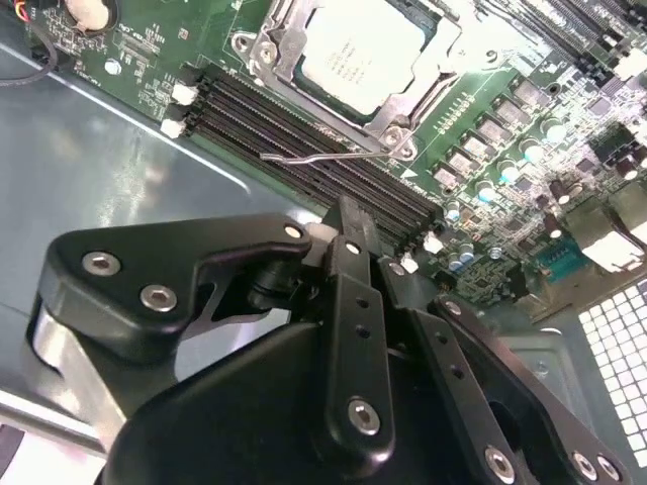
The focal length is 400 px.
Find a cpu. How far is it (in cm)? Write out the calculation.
Pixel: (362, 49)
Endpoints: (313, 17), (408, 83)
Apparent size = √((408 − 313)² + (83 − 17)²) = 116 px
Physical size ≈ 4.9 cm
Distance = focal length × physical size / apparent size = 400 × 4.9 / 116 = 16.9 cm
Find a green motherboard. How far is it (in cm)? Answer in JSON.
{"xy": [505, 151], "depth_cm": 19.7}
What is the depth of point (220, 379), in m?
0.068
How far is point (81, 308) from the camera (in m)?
0.067
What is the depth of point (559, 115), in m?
0.182
